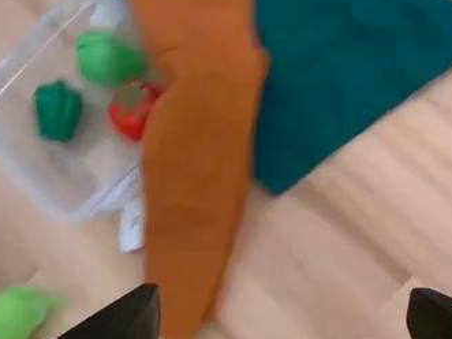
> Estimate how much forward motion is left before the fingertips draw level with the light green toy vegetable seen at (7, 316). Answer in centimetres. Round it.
Approx. 23 centimetres.
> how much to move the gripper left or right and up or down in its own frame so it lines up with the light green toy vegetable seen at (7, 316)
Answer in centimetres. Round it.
21 centimetres to the left / 14 centimetres down.
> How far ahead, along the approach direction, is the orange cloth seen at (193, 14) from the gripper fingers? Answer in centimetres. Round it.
Approx. 32 centimetres.
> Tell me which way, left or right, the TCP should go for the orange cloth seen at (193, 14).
Left.
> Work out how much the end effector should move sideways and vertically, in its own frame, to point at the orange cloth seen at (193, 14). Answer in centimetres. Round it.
5 centimetres to the left / 10 centimetres up.
